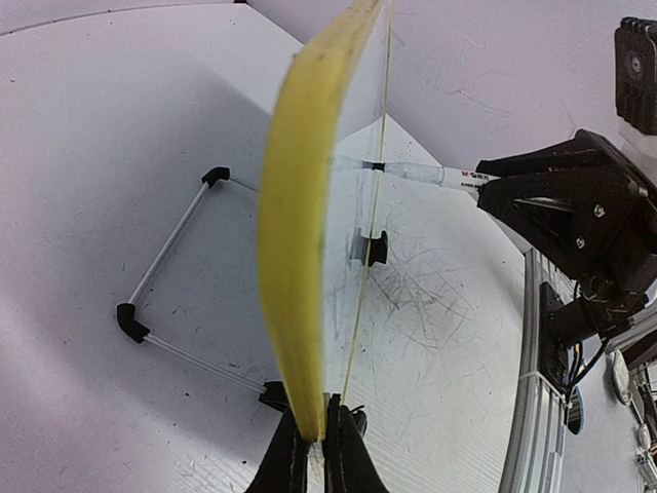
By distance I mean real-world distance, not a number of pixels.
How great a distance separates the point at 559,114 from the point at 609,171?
1.422 ft

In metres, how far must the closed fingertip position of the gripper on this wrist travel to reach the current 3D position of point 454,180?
0.122

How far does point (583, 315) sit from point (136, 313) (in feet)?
1.720

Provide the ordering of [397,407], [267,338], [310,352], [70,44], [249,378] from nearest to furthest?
[310,352] → [249,378] → [267,338] → [397,407] → [70,44]

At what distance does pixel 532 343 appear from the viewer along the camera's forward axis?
15.77 inches

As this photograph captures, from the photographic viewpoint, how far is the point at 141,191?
0.784 feet

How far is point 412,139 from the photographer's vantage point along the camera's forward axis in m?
0.551

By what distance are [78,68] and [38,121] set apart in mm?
91

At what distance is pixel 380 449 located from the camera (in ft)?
0.731

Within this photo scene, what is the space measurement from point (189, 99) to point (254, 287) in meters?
0.212

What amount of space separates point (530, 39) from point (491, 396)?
1.674 feet

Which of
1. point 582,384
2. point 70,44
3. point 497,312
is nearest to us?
point 70,44

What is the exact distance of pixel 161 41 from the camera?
35.6 cm

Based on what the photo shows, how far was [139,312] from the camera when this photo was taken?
19.3cm

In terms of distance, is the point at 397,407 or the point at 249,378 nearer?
the point at 249,378

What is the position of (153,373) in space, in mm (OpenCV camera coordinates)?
(-97, 78, 178)

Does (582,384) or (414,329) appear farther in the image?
(582,384)

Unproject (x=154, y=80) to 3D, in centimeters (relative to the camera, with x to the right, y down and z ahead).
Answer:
(-17.2, -16.6, 31.1)

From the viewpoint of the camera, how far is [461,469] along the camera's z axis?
245mm

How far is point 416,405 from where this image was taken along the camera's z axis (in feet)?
0.860

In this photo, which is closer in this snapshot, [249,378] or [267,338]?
[249,378]

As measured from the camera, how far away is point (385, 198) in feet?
1.322

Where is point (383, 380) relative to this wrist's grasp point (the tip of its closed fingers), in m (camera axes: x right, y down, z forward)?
(0.050, 0.060, 0.167)

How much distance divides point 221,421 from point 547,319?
1.542ft

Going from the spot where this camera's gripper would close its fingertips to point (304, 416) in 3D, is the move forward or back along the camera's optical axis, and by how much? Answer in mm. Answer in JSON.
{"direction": "back", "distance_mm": 32}

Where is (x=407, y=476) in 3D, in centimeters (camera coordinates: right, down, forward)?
(6.6, 17.9, 21.9)

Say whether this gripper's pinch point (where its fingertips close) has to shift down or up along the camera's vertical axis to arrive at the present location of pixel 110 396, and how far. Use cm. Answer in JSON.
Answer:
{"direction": "down", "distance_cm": 3.5}
